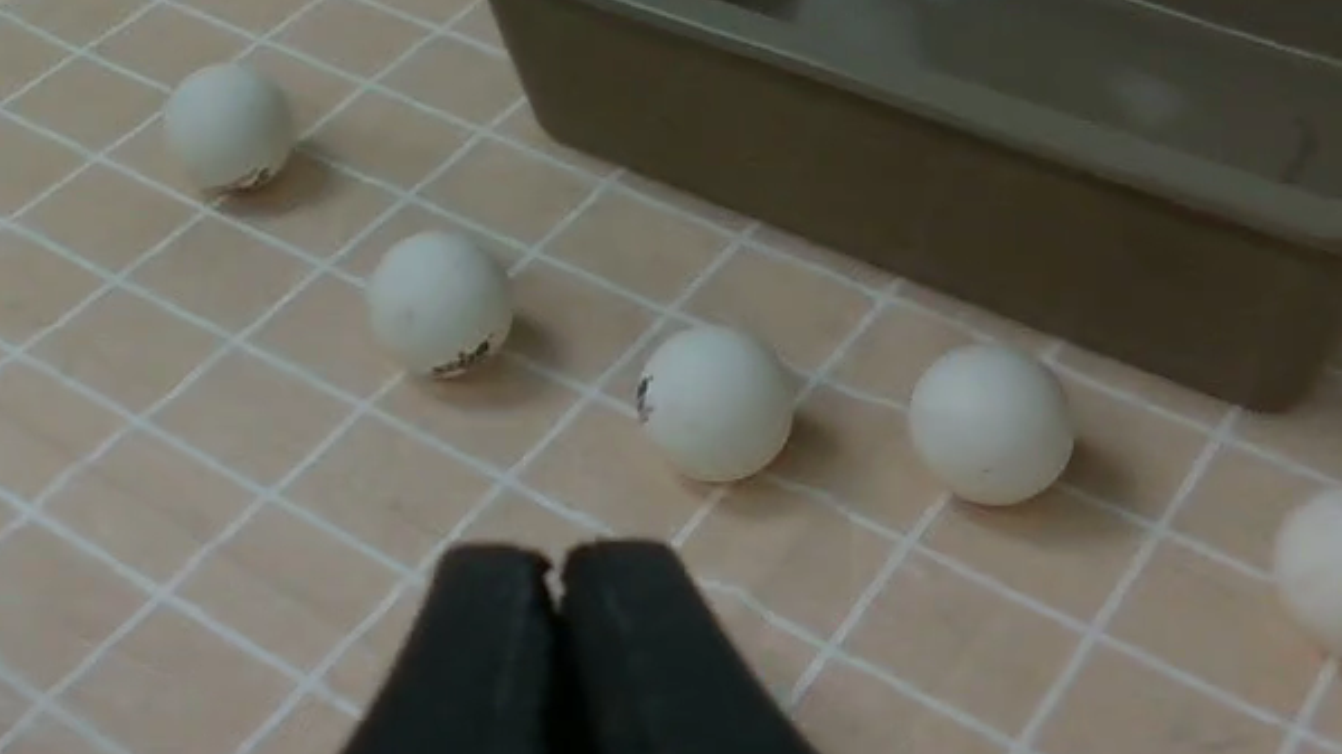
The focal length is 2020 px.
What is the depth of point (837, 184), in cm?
56.6
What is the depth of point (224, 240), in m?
0.613
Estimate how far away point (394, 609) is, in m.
0.497
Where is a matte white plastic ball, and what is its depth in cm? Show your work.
Pixel: (994, 428)
Edge pixels: (933, 364), (1051, 482)
Span in the image = sqrt((1051 - 933)^2 + (482 - 364)^2) = 167 px
Physical span: about 4.0 cm
Distance = focal length * physical span / span in the image = 2020 * 4.0 / 167 = 48.4 cm
